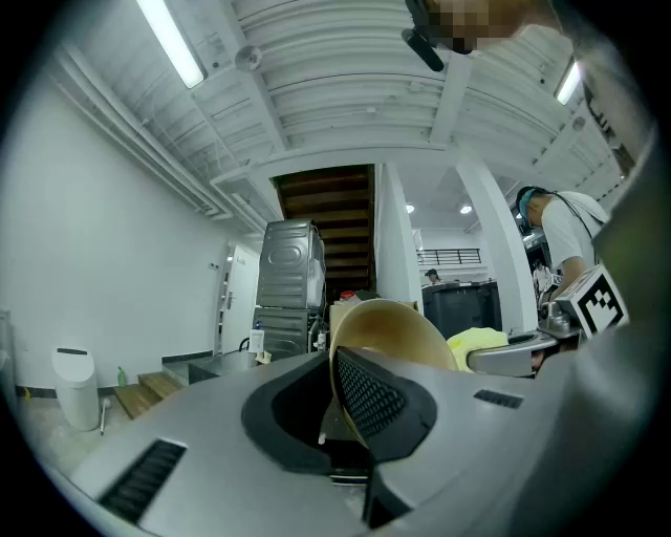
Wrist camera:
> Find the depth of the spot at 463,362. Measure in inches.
5.5 inches.
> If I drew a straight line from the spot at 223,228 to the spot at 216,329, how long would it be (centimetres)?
177.8 centimetres.
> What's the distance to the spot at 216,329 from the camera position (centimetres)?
218.2 centimetres.
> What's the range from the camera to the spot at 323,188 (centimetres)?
192.7 centimetres.
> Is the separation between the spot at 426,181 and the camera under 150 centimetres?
Nope.
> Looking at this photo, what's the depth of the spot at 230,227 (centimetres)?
263.3 centimetres.
